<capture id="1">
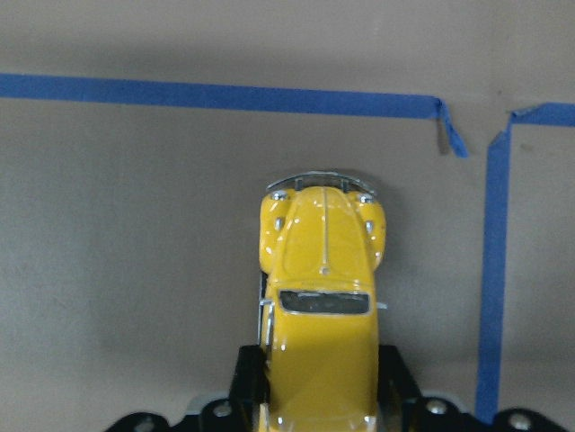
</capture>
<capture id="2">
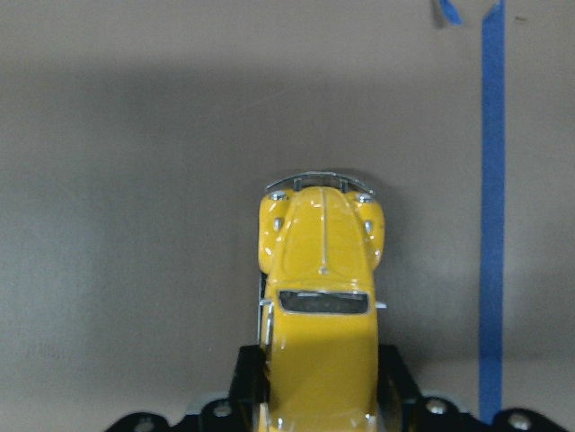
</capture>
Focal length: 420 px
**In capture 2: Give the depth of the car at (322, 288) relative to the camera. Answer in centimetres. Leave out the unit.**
14.1

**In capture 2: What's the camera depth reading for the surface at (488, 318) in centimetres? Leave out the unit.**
18.3

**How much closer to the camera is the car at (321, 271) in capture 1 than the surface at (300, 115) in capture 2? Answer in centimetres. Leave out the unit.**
4.0

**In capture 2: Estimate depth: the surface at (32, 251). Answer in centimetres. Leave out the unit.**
18.0

